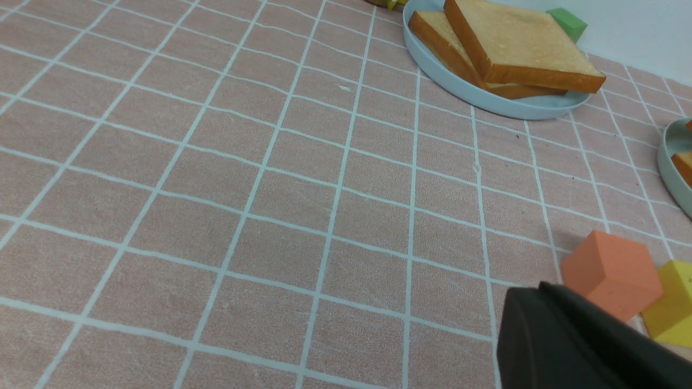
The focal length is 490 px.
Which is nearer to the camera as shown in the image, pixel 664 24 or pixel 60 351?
pixel 60 351

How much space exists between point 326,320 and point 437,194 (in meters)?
0.12

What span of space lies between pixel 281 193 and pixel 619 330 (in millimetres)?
199

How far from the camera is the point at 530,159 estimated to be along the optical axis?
0.37 meters

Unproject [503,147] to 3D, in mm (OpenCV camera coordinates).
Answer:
(115, -40, 368)

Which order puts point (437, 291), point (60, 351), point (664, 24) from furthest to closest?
1. point (664, 24)
2. point (437, 291)
3. point (60, 351)

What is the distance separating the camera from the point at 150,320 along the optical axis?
8.04 inches

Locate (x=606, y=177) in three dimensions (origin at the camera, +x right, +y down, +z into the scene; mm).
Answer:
(200, -18, 381)

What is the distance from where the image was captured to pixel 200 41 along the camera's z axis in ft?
1.15

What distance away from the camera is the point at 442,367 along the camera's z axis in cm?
22.7

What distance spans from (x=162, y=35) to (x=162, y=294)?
8.22 inches

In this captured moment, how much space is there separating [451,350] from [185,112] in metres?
0.20

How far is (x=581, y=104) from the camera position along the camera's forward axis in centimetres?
41.1

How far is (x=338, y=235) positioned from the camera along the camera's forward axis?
263 mm

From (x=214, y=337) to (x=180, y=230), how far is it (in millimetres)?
59

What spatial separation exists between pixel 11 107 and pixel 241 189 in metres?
0.13

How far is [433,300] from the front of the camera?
0.25 meters

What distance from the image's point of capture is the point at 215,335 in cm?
20.7

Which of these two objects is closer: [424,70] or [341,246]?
[341,246]

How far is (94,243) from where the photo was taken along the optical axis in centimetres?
22.1

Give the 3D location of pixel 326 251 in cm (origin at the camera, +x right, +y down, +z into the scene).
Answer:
(-1.2, 2.7, 25.4)

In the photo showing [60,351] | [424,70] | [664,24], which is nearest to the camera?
[60,351]

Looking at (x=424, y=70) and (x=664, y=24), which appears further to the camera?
(x=664, y=24)
